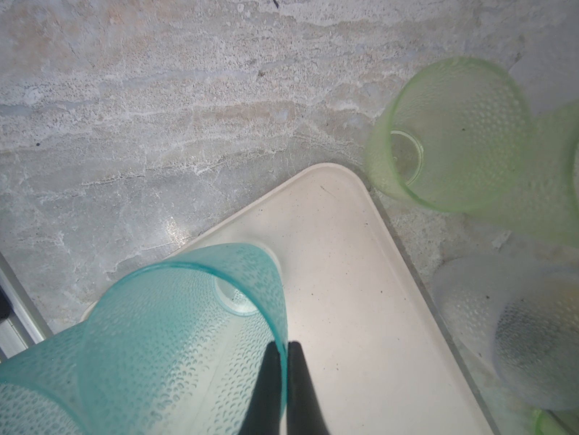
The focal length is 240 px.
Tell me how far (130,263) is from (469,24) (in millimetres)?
337

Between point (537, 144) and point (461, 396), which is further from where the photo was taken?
point (461, 396)

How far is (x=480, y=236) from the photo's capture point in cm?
21.0

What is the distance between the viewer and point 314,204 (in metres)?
0.204

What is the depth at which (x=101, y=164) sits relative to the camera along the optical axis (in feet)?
0.673

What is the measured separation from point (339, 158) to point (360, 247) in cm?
7.3

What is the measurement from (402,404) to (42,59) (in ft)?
1.361

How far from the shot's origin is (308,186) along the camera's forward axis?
0.667ft

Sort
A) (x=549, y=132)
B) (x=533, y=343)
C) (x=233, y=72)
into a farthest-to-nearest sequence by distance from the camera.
(x=233, y=72) → (x=533, y=343) → (x=549, y=132)

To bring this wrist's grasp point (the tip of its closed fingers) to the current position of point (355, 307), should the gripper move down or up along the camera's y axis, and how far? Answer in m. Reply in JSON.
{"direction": "down", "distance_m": 0.022}

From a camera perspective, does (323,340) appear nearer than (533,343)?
No

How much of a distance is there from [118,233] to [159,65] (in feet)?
0.451

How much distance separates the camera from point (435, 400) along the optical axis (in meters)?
0.217

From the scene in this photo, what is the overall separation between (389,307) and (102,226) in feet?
0.842

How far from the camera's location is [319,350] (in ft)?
0.700

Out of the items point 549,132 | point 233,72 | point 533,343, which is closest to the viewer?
point 549,132

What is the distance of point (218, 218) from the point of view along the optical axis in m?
0.208

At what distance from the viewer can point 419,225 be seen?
20.9 centimetres

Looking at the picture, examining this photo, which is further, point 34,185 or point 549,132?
point 34,185

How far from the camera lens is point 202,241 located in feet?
0.675

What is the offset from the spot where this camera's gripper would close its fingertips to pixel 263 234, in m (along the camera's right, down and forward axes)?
(-0.019, -0.037, 0.112)

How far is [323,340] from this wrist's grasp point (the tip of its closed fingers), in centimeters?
13.3

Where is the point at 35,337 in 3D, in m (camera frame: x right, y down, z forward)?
(-0.232, 0.102, 0.216)

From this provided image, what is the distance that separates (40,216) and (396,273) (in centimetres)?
31.1

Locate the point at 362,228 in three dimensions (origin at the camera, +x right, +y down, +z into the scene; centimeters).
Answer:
(6.0, 0.8, 20.6)

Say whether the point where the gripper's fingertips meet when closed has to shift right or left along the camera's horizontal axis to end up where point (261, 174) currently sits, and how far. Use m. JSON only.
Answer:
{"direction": "left", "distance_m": 0.020}

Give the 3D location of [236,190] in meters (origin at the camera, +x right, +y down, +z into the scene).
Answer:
(-0.046, -0.021, 0.207)
